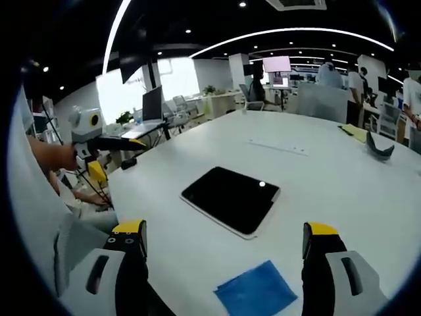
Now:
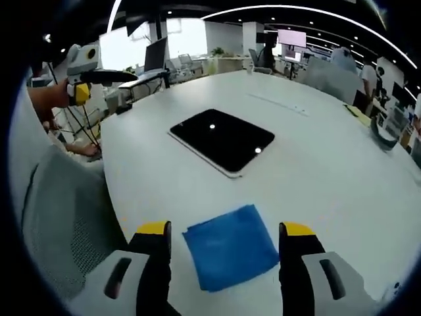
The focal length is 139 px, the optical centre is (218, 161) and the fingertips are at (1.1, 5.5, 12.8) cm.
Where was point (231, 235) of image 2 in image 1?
[254, 288]
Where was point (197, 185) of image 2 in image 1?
[218, 250]
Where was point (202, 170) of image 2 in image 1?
[219, 234]
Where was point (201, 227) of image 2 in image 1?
[229, 285]
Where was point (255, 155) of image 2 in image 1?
[265, 213]
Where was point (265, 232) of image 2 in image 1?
[282, 280]
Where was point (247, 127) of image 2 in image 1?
[253, 184]
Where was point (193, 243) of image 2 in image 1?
[225, 299]
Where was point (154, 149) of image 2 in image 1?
[170, 214]
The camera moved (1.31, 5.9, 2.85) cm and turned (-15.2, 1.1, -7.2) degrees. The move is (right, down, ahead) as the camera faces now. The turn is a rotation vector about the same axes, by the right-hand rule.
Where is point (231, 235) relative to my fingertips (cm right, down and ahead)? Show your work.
In image 1: (254, 288)
Lens distortion: too large to triangulate
Estimated depth ≈ 15.2 cm
Right of the camera ≈ 1.5 cm
Down from the camera ≈ 9.0 cm
Offset = (right, down, depth) − fingertips = (1.5, 9.0, 15.2) − (1.1, 5.5, 12.8) = (0.4, 3.5, 2.4) cm
Would closing now pinch that exact spot? no
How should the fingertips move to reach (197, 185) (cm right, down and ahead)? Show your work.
In image 1: (218, 250)
Lens distortion: too large to triangulate
Estimated depth ≈ 22.4 cm
Right of the camera ≈ -3.5 cm
Down from the camera ≈ 4.1 cm
Offset = (right, down, depth) − fingertips = (-3.5, 4.1, 22.4) − (1.1, 5.5, 12.8) = (-4.6, -1.4, 9.6) cm
Would closing now pinch that exact spot? no
